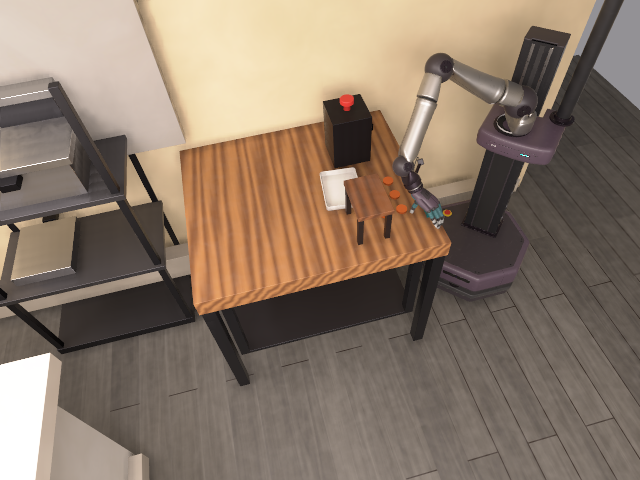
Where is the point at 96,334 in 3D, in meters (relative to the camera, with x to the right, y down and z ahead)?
(-1.167, 0.493, 2.403)

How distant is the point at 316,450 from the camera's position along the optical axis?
2049 millimetres

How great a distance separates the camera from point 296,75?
1.932 meters

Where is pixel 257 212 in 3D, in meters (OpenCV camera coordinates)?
(-0.248, -0.109, 1.830)

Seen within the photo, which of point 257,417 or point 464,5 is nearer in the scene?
point 464,5

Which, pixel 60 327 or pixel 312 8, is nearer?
pixel 312 8

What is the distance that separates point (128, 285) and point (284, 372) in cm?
100.6

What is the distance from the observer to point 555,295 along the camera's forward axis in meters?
2.451

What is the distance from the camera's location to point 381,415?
6.971ft

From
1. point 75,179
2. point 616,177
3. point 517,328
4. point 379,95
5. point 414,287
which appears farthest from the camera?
point 616,177

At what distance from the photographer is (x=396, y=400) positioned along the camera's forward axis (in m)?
2.162

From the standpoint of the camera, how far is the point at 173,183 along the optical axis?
221.9cm

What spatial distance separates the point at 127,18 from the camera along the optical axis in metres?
1.544

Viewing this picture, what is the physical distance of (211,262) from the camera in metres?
1.694

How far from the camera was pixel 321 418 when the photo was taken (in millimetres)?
2131

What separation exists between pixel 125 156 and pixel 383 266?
3.582ft

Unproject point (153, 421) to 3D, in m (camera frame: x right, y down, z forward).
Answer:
(-0.783, 0.853, 2.165)

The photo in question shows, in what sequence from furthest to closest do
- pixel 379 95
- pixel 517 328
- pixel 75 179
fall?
pixel 517 328 → pixel 379 95 → pixel 75 179

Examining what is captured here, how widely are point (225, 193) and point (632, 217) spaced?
239.8cm

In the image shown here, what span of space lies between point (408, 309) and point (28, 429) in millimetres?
1479

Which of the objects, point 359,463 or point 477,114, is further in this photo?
point 477,114

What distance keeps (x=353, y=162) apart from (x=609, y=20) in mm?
988

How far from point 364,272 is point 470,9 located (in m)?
1.177
